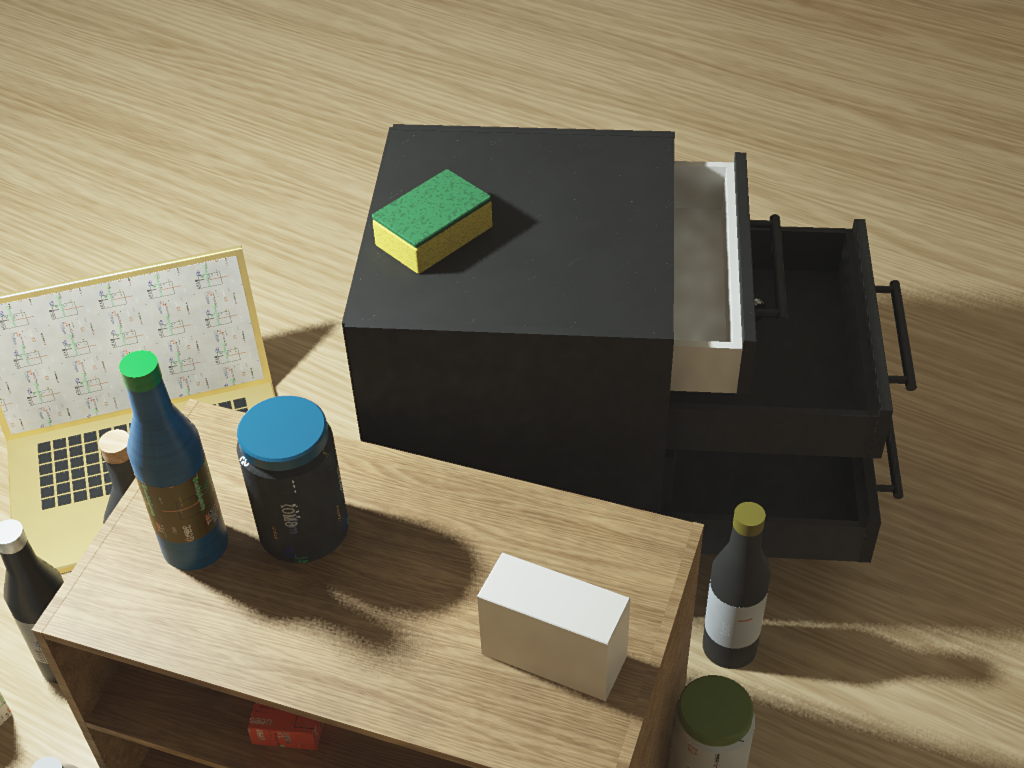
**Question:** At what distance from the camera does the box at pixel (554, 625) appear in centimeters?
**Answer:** The box at pixel (554, 625) sits about 108 cm away.

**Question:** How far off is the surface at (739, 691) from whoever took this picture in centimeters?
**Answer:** Maybe 132 cm.

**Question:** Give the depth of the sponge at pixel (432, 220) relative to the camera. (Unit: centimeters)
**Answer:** 131 cm or so.

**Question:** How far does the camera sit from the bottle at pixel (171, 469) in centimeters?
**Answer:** Around 113 cm.

